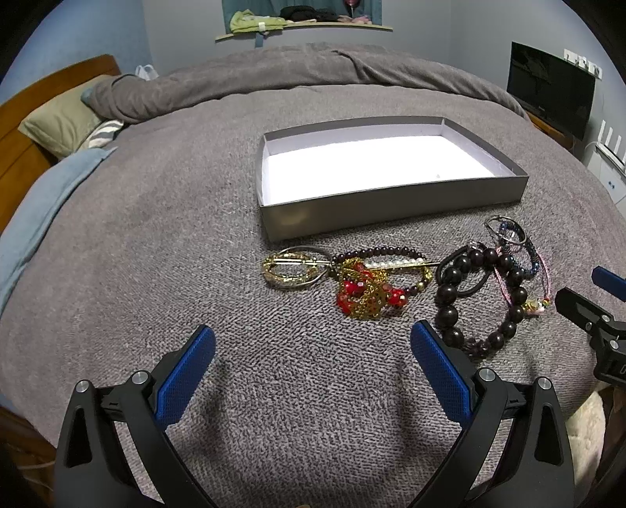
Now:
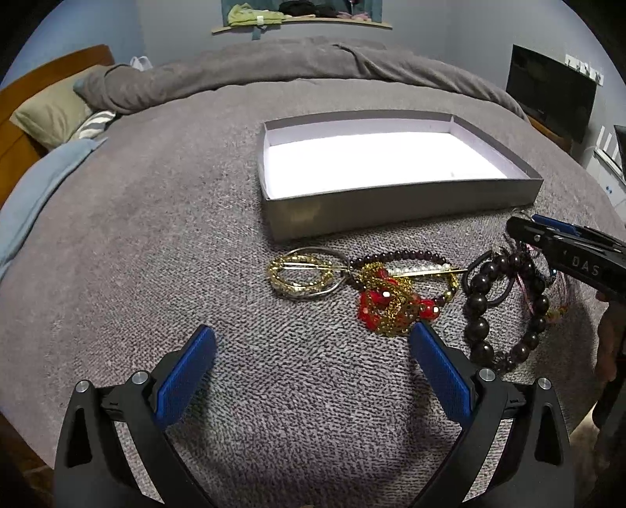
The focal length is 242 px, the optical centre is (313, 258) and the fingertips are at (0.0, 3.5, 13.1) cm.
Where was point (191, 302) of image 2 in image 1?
[198, 292]
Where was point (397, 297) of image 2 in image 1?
[368, 286]
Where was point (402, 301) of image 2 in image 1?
[373, 290]
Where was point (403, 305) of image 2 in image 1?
[373, 293]
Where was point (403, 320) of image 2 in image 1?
[373, 306]
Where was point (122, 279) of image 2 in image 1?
[139, 276]
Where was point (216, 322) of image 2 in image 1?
[218, 307]
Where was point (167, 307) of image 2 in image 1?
[178, 297]
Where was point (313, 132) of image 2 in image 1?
[310, 141]
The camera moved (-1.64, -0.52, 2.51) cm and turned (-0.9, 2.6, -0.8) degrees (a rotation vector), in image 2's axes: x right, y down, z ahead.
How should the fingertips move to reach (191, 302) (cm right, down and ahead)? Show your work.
In image 1: (198, 292)
Lens distortion: noticeable, but triangulation still works here
With the camera's turn undone = (198, 292) rotated by (0.9, -2.6, 0.8) degrees = (184, 287)
Disparity in y = 287 - 302 = -15 px
Pixels from centre = 287 - 258 = 29 px
Depth = (focal length · move down - pixels from centre · move ahead) / disparity = (242 · (-0.52) - 29 · 2.51) / (-15) = (-125.84 - 72.79) / (-15) = -198.63 / (-15) = 13.2 cm
Right of the camera ≈ -7.4 cm
Down from the camera ≈ 2.7 cm
Offset = (right, down, depth) - fingertips = (-7.4, 2.7, 13.2) - (0.0, 3.5, 13.1) = (-7.4, -0.8, 0.1) cm
Is that point where the fingertips would close? no
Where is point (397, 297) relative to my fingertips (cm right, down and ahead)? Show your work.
In image 1: (368, 286)
Lens distortion: small
With the camera's turn undone = (368, 286) rotated by (0.9, -2.6, 0.8) degrees = (356, 283)
Disparity in x = 356 - 397 = -41 px
Pixels from centre = 356 - 313 = 43 px
Depth = (focal length · move right - pixels from centre · move ahead) / disparity = (242 · (-1.64) - 43 · 2.51) / (-41) = (-396.88 - 107.93) / (-41) = -504.81 / (-41) = 12.3 cm
Right of the camera ≈ 4.5 cm
Down from the camera ≈ 2.1 cm
Offset = (right, down, depth) - fingertips = (4.5, 2.1, 12.3) - (0.0, 3.5, 13.1) = (4.5, -1.4, -0.8) cm
Is that point where the fingertips would close? maybe
